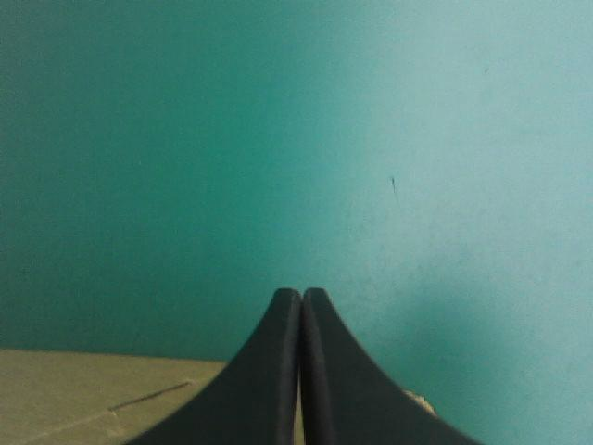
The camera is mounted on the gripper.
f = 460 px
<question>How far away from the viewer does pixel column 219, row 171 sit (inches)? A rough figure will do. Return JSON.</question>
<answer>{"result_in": 13}</answer>
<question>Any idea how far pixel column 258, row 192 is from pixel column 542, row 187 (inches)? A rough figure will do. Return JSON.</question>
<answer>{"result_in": 7}</answer>
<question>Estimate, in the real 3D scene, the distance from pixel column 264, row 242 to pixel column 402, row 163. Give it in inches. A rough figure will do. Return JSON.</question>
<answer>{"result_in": 4}</answer>
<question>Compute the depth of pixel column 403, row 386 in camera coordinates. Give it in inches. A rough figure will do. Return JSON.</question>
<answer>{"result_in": 10}</answer>
